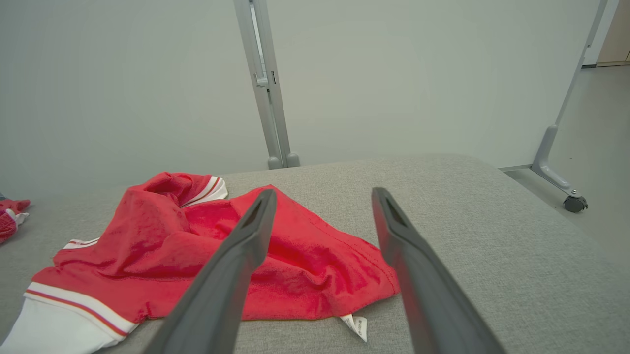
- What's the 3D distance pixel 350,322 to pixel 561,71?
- The vector from pixel 350,322 to pixel 561,71 has a length of 81.9 cm.
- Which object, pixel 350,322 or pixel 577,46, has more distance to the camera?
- When pixel 350,322 and pixel 577,46 are compared by camera distance, the farther is pixel 577,46.
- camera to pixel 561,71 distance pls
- Measured from the camera, pixel 561,71 is 59.0 cm away.
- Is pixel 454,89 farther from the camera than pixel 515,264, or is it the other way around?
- From the camera's viewpoint, the farther of pixel 454,89 and pixel 515,264 is pixel 454,89.
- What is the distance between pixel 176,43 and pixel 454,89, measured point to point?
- The distance from pixel 176,43 to pixel 454,89 is 68.4 cm.
